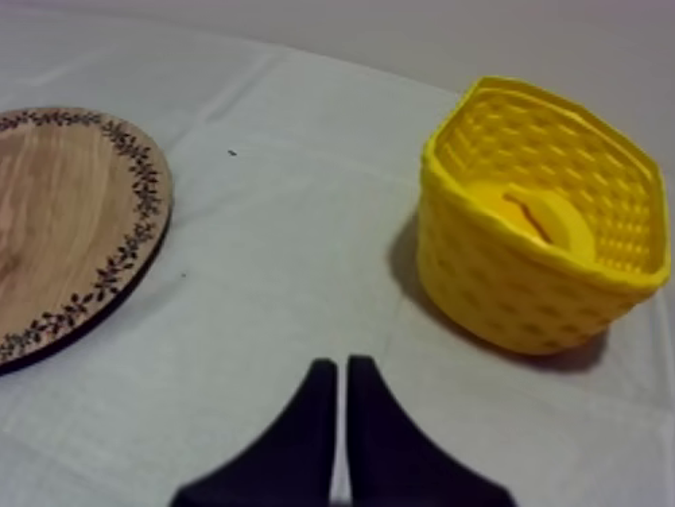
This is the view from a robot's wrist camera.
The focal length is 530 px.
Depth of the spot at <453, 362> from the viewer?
33.1 cm

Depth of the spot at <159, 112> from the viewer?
48.2 cm

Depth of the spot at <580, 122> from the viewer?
41.0 cm

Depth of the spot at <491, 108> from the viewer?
41.2 cm

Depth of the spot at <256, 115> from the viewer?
50.1 cm

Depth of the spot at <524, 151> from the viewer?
43.7 cm

